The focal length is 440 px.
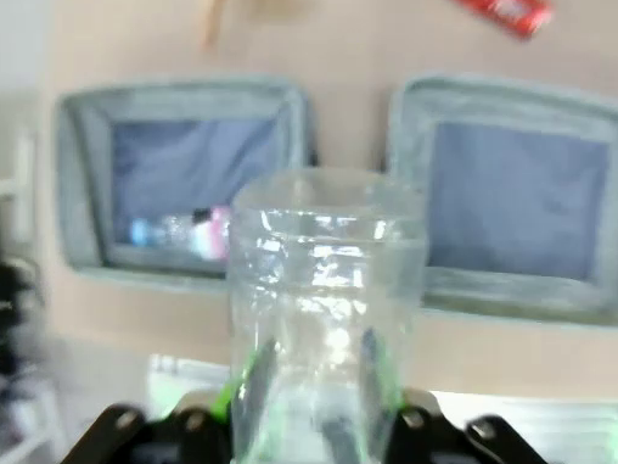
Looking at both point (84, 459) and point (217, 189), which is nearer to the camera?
point (84, 459)

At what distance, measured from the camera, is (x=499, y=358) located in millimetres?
467

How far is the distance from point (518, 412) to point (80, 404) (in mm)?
1793

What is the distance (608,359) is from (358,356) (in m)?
0.509

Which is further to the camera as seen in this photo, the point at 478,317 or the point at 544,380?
the point at 544,380

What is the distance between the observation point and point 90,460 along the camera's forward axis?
0.282 ft

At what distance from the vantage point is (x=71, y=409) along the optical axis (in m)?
1.704

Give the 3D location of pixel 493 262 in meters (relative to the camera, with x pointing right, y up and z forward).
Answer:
(0.199, -0.031, 0.450)

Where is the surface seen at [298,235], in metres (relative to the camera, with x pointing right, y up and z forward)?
(-0.002, -0.001, 0.100)

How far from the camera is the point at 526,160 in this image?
0.429 meters

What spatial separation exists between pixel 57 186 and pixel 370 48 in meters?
0.385

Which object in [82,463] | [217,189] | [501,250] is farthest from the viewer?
[217,189]

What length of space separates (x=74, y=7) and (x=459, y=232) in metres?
0.584

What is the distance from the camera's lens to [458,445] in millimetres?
97

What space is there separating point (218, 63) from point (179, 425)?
1.499 ft

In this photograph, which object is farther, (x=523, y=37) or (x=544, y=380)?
(x=544, y=380)

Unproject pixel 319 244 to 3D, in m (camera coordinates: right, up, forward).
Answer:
(0.002, -0.003, 0.100)

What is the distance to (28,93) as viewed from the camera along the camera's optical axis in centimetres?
150.7

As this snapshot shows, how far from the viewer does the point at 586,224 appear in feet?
1.383

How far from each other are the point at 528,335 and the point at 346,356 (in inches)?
17.44

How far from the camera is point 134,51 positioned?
0.498 m

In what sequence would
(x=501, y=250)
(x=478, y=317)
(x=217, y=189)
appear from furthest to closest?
1. (x=217, y=189)
2. (x=501, y=250)
3. (x=478, y=317)

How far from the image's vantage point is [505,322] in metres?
0.382
